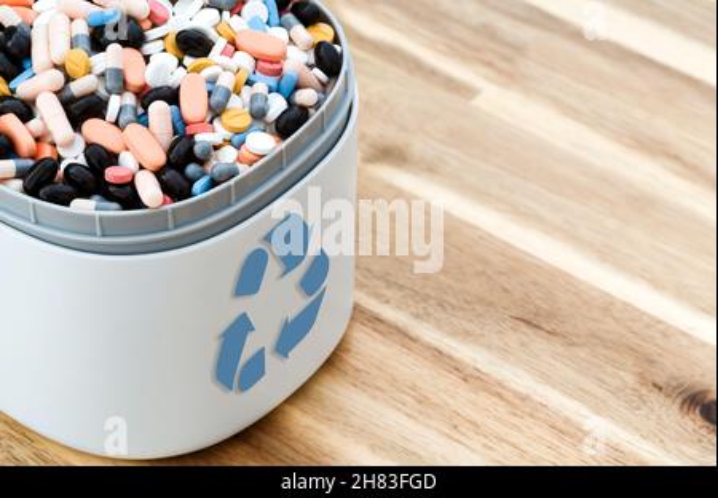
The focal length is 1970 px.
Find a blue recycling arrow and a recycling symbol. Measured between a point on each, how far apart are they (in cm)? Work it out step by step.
Blue recycling arrow: pixel (233, 350), depth ≈ 66.7 cm
Recycling symbol: pixel (252, 284), depth ≈ 65.2 cm
Gap in the image plane ≈ 2.4 cm
Depth gap = 66.7 - 65.2 = 1.5 cm
Total distance = √(gap in the image plane² + depth gap²) = √(2.4² + 1.5²) = 2.8 cm
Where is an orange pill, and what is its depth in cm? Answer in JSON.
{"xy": [193, 98], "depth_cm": 64.3}
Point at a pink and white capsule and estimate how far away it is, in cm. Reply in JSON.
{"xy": [55, 118], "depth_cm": 63.2}
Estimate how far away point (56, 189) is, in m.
0.61
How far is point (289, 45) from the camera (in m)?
0.67
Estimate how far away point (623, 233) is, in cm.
80.6
